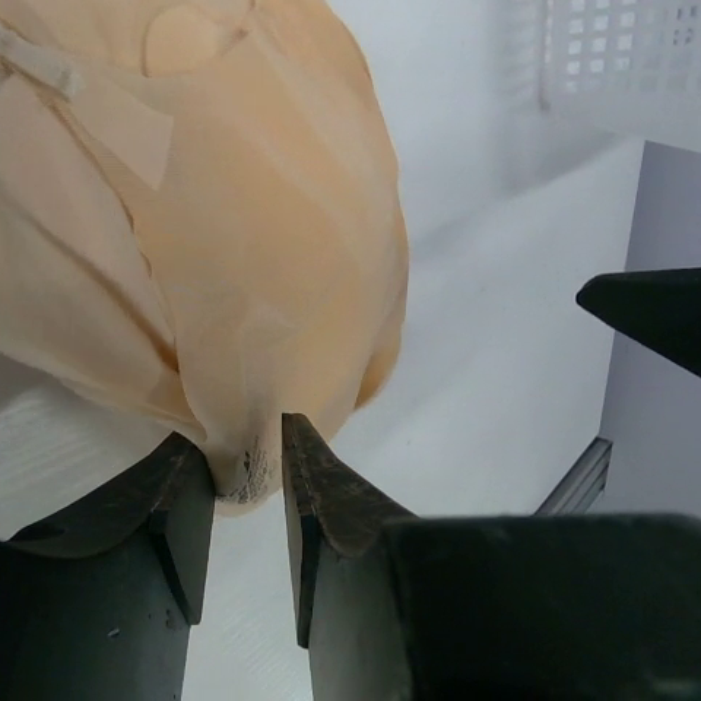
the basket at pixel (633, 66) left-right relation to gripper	Right.
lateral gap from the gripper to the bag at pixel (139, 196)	Left 22 mm.
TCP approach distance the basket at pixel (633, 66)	228 mm.
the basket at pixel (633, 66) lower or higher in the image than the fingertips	Higher.
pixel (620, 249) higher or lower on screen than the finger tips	Higher.
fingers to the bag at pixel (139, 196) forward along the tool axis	21 mm.
